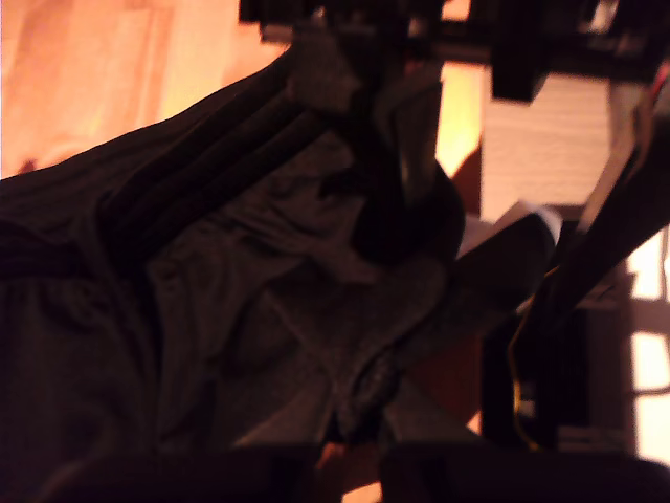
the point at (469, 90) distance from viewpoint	310 mm
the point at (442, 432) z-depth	85 mm
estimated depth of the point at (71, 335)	309 mm
